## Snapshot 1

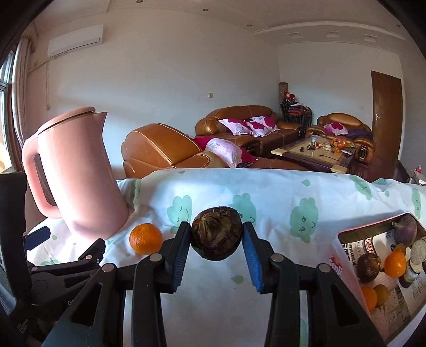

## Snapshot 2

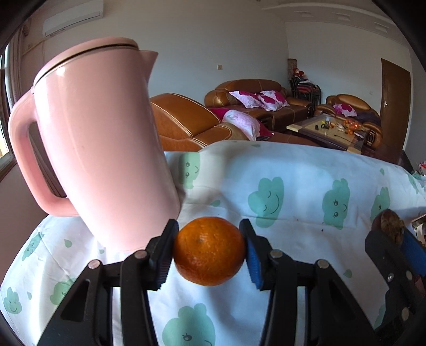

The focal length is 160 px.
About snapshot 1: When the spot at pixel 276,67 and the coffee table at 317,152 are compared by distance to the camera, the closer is the coffee table at 317,152.
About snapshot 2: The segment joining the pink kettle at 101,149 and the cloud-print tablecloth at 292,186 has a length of 0.2 metres.
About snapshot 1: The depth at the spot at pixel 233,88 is 2.8 metres.
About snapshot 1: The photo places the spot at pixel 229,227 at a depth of 0.1 metres.
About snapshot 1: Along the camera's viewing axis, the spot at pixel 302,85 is 3.2 metres out.
